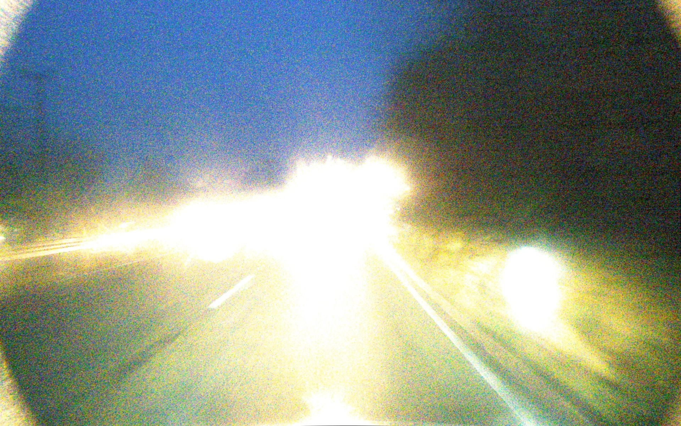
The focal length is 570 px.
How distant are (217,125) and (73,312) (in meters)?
17.4

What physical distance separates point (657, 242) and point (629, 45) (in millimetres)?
3326

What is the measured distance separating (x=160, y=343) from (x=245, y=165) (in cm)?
1936

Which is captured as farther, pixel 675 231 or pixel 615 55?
pixel 615 55

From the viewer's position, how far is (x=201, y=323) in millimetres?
7506

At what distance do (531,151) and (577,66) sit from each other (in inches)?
205

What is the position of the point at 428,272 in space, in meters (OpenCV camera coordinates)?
(1.85, 1.33, 12.85)

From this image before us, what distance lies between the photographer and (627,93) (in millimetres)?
9335

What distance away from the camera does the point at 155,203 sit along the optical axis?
2448cm

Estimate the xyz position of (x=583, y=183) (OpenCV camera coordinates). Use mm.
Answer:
(5281, -555, 12756)

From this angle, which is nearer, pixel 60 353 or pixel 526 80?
pixel 60 353

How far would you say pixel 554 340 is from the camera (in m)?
5.92

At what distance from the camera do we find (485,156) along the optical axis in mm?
19012

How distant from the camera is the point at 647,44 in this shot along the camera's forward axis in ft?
29.0

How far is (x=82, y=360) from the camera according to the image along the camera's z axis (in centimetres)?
569

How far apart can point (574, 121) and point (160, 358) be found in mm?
10370

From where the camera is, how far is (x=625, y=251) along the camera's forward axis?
7.04m

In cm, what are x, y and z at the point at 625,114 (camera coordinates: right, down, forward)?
(498, -161, 1019)

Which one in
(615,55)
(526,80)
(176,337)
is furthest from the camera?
(526,80)

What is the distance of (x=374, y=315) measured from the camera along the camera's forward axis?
27.4 ft

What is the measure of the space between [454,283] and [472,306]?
1995 mm

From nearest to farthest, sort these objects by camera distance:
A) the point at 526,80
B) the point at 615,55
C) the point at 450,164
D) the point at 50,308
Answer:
the point at 50,308 → the point at 615,55 → the point at 526,80 → the point at 450,164

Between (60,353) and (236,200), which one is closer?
(60,353)
